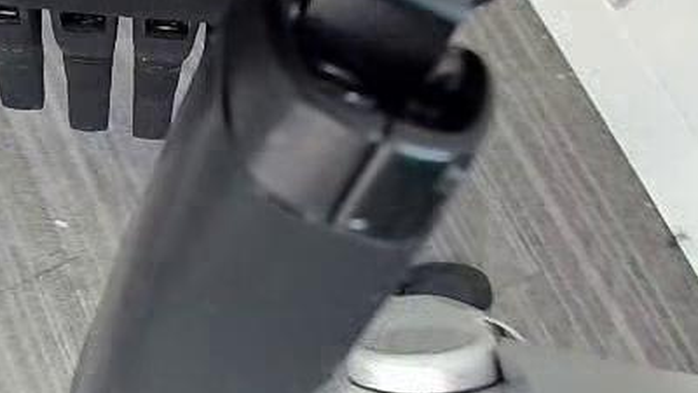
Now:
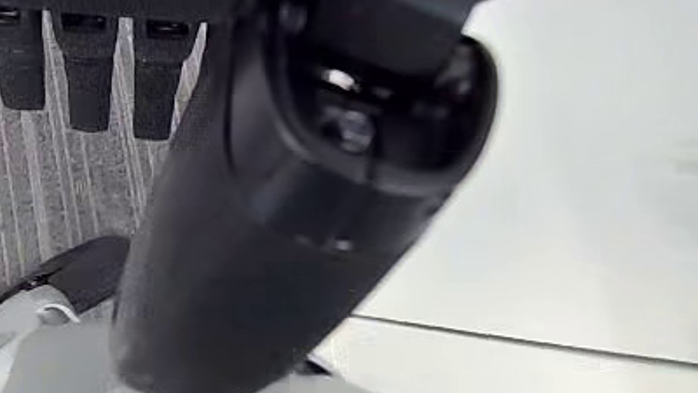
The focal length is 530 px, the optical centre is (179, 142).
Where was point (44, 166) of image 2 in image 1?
out of view
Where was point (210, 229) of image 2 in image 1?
on the gripper
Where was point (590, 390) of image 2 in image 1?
out of view
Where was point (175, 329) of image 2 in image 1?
on the gripper
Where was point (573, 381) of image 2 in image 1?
out of view
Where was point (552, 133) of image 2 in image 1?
out of view
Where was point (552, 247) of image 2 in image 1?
out of view
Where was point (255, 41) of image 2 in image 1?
on the gripper
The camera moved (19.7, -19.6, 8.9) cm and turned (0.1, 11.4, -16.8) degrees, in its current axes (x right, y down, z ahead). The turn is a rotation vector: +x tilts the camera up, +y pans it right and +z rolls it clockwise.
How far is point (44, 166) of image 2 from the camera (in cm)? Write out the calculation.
Same point in image 1: out of view, so can't triangulate
Depth by eye ≈ 62.9 cm
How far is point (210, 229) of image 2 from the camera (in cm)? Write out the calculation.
Same point in image 1: it moves with the camera, so can't triangulate
Depth by eye ≈ 6.1 cm
